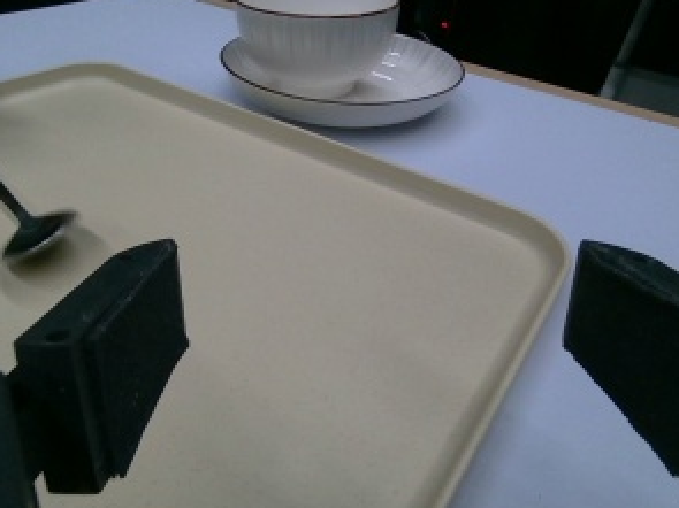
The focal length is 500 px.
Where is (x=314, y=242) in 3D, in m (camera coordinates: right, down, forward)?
(-0.012, -0.006, 0.240)

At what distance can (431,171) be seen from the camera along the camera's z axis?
0.305 m

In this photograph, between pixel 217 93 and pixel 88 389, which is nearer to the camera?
pixel 88 389

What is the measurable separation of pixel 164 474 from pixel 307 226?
0.134 meters

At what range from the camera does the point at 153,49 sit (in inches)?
17.96

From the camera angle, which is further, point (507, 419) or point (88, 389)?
point (507, 419)

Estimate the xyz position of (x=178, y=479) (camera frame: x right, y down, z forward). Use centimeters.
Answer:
(-4.8, 6.7, 14.9)

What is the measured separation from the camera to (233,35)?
0.502 m

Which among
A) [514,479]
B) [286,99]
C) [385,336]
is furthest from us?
[286,99]

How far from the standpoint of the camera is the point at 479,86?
0.424m

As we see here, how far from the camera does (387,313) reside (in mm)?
207

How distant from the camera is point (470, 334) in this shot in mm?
200

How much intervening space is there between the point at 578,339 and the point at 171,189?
0.737 ft

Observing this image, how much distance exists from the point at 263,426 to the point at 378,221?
12.5 centimetres

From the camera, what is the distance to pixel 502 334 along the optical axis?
0.201 meters

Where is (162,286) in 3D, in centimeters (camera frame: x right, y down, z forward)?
(-3.0, 0.5, 8.5)

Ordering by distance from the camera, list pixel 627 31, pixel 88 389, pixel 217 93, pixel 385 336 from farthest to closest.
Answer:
pixel 627 31 → pixel 217 93 → pixel 385 336 → pixel 88 389

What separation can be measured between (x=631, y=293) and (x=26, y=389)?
0.091 meters

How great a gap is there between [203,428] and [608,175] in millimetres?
285

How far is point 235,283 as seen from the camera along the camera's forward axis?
21.5cm

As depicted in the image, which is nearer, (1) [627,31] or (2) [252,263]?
(2) [252,263]

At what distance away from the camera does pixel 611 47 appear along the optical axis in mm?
1535

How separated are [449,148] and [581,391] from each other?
0.189m
